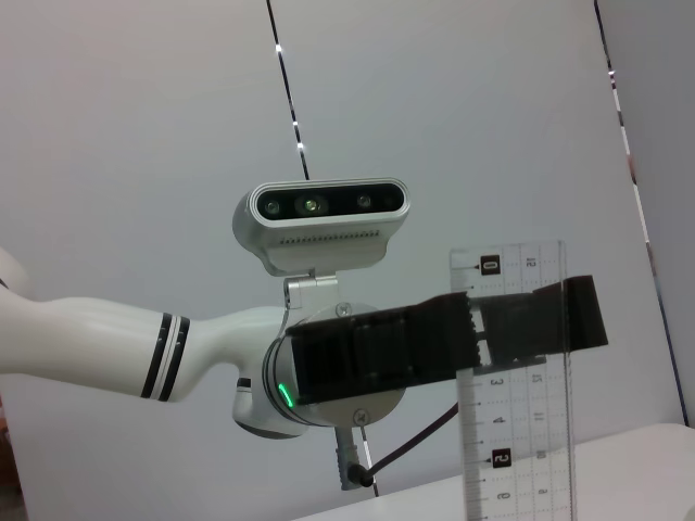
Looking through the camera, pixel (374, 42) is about 0.82 m away.
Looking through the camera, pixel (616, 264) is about 0.84 m away.
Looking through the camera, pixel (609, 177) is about 0.84 m away.
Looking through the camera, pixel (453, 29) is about 0.83 m away.
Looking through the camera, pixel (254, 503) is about 0.80 m away.
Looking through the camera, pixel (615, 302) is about 0.84 m away.
